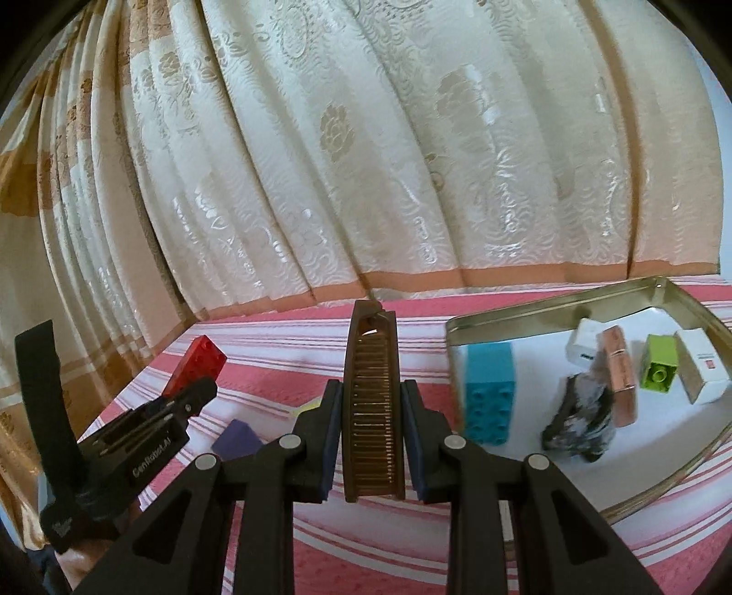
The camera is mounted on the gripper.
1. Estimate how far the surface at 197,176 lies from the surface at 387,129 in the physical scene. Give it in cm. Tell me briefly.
Best guess: 35.9 centimeters.
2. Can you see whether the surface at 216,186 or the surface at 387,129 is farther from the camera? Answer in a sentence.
That's the surface at 216,186.
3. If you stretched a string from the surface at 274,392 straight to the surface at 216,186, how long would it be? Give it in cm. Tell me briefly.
Somewhere around 37.8 centimeters.
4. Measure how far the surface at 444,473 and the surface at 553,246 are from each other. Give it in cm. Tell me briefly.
Approximately 36.1 centimeters.
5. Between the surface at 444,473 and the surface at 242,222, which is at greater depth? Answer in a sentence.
The surface at 242,222, it's more distant.
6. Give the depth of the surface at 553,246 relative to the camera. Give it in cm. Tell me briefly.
Roughly 31.2 centimeters.
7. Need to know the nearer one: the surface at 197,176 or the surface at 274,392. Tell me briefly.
Looks like the surface at 274,392.
